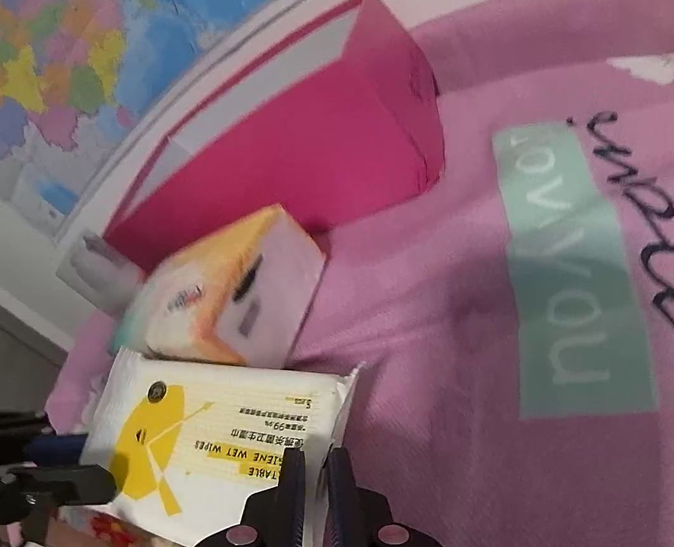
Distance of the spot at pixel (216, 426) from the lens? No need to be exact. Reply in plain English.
I'd estimate 13cm.
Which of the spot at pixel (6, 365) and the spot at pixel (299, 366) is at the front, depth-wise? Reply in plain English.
The closer one is the spot at pixel (299, 366).
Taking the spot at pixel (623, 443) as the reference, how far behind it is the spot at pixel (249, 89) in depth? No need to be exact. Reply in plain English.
The spot at pixel (249, 89) is 27cm farther back.
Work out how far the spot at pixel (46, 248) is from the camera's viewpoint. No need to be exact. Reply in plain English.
That's 78cm.
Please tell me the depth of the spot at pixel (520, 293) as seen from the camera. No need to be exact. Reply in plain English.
Looks like 13cm.
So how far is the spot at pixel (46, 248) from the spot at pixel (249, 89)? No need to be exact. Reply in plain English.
Approximately 77cm.
